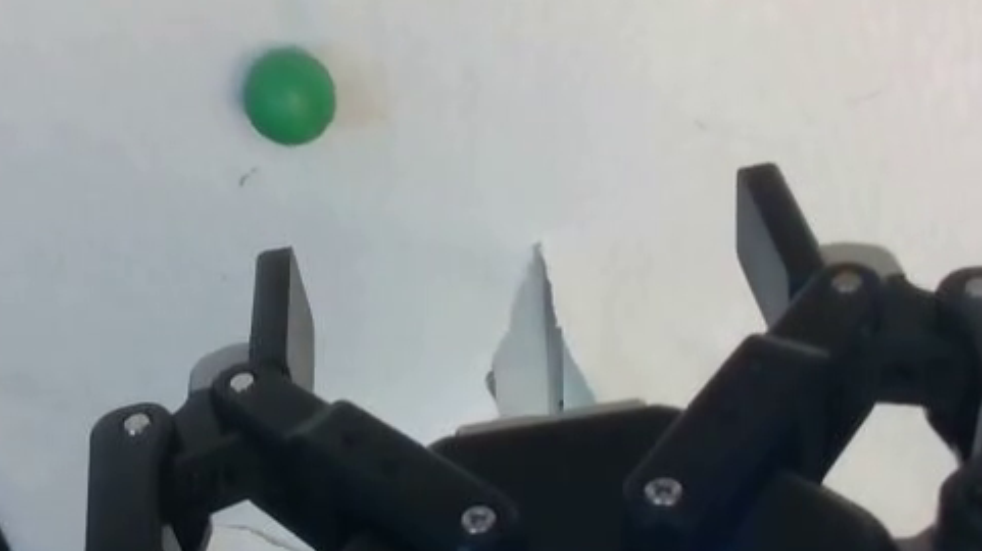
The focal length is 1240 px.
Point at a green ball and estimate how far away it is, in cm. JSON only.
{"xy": [290, 86], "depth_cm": 55.9}
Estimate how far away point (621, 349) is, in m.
0.71
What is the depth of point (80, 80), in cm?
60.6
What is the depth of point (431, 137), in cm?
61.5
